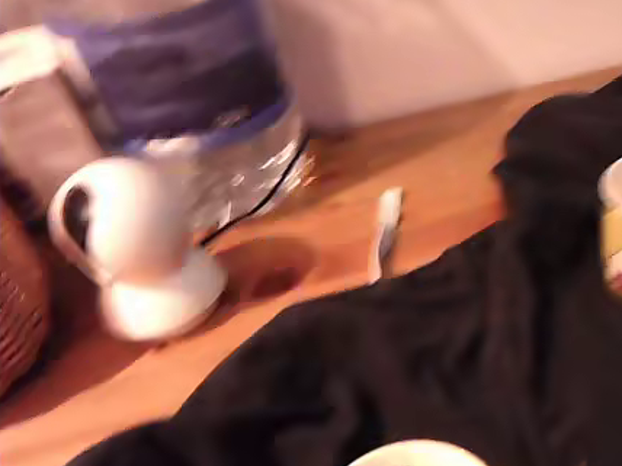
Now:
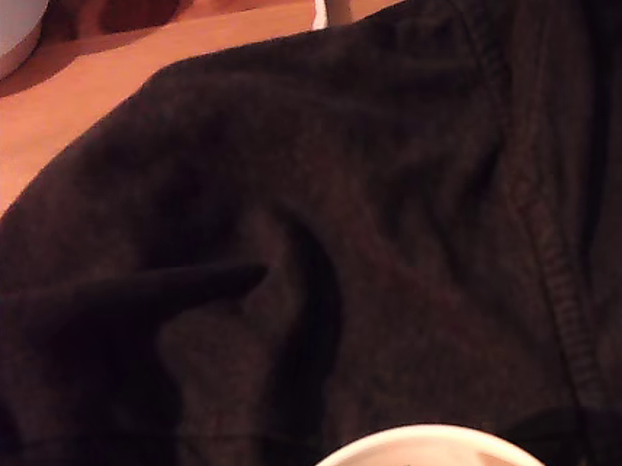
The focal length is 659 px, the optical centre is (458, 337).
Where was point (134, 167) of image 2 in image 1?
[264, 360]
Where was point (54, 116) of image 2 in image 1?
[219, 341]
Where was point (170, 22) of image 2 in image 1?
[291, 289]
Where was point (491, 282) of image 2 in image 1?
[477, 406]
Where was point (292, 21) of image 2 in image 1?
[359, 279]
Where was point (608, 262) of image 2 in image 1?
[553, 389]
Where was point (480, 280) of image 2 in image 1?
[469, 406]
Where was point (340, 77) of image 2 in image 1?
[385, 304]
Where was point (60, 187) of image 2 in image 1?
[221, 374]
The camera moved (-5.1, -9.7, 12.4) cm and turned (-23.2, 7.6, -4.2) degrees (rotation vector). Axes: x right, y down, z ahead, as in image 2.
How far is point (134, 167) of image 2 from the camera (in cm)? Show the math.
Same point in image 1: (264, 360)
Lens distortion: small
Without the rotation = (264, 360) rotated by (23.2, -7.6, 4.2) degrees = (153, 54)
Disparity in y = 54 - 167 = -113 px
Pixels from centre = 54 - 337 = -283 px
Depth = (focal length × move down - pixels from centre × move ahead) / disparity = (659 × (-9.7) - (-283) × 12.4) / (-113) = (-6392.3 - (-3509.2)) / (-113) = -2883.1 / (-113) = 25.5 cm
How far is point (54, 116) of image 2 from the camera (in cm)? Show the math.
Same point in image 1: (219, 341)
Lens distortion: small
Without the rotation = (219, 341) rotated by (23.2, -7.6, 4.2) degrees = (96, 25)
Disparity in y = 25 - 116 = -91 px
Pixels from centre = 25 - 337 = -312 px
Depth = (focal length × move down - pixels from centre × move ahead) / disparity = (659 × (-9.7) - (-312) × 12.4) / (-91) = (-6392.3 - (-3868.8)) / (-91) = -2523.5 / (-91) = 27.7 cm
